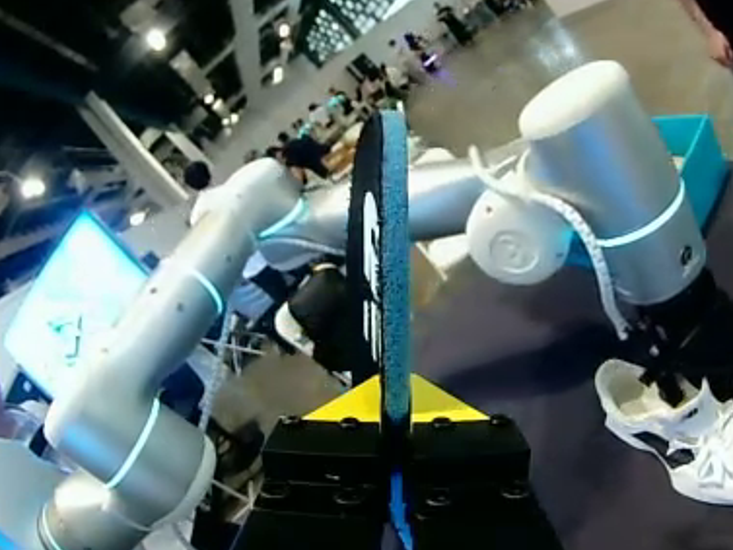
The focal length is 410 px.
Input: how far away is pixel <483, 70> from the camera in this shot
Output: About 18.1ft.
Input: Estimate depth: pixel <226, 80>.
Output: About 22.7ft.
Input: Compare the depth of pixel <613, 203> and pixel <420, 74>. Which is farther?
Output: Pixel <420, 74>.
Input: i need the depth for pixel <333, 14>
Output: About 22.2ft.
